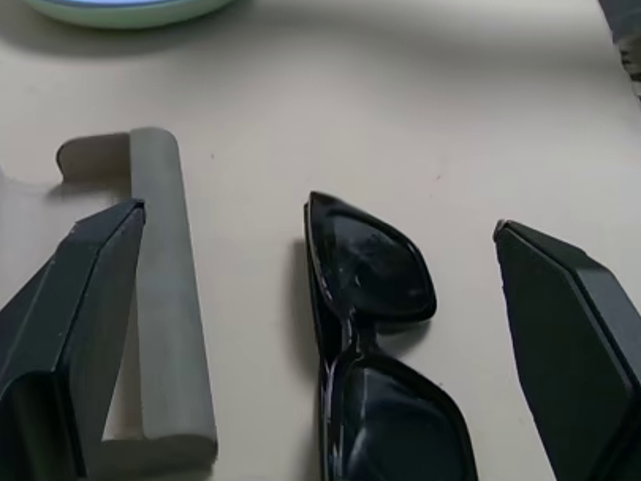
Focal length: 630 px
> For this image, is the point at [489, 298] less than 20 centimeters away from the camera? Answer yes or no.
no
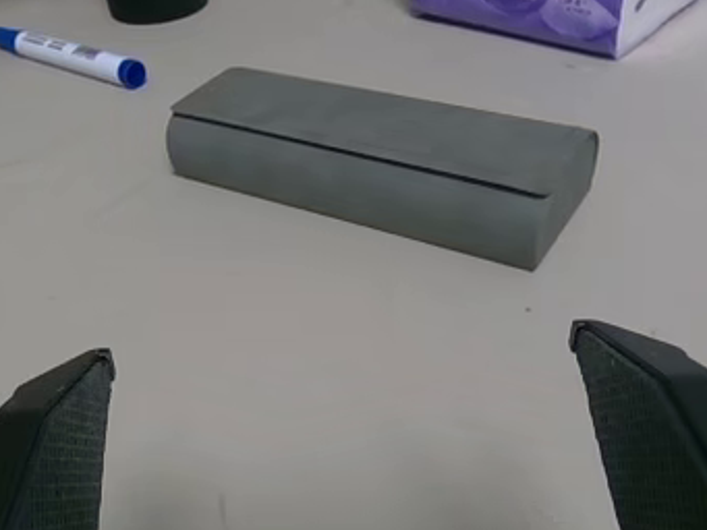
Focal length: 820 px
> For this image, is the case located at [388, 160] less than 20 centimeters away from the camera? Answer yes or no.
no
